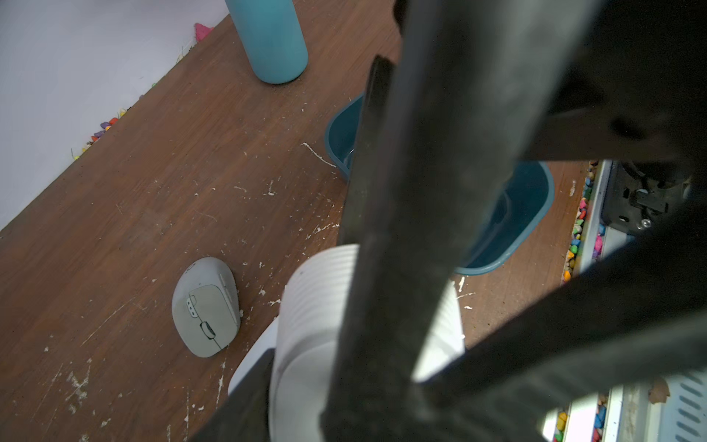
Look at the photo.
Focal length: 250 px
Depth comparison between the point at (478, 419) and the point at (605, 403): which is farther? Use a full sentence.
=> Of the point at (478, 419) and the point at (605, 403), the more distant from the viewpoint is the point at (605, 403).
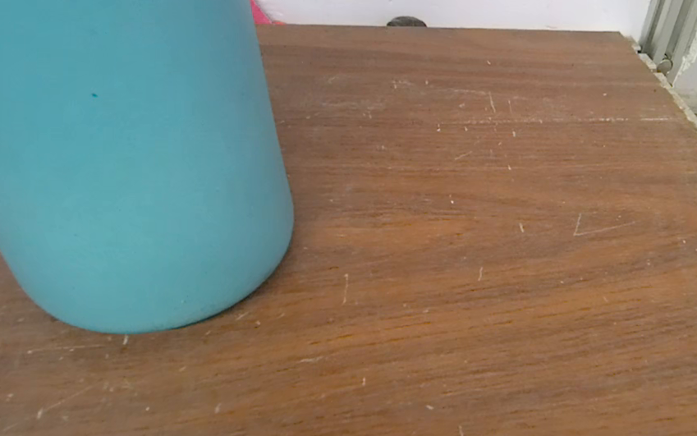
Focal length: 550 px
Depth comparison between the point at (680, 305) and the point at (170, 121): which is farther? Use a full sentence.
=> Of the point at (680, 305) and the point at (170, 121), the more distant from the viewpoint is the point at (680, 305).
